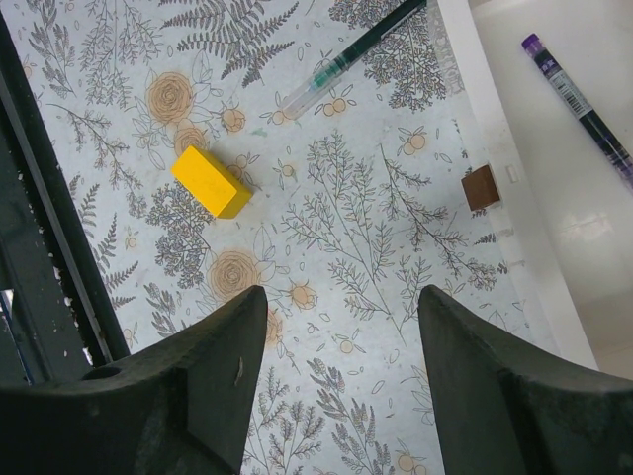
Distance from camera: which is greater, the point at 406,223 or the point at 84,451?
point at 406,223
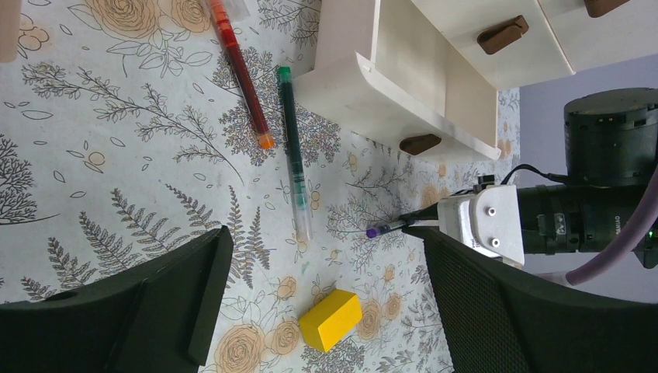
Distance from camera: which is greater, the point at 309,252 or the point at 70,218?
point at 309,252
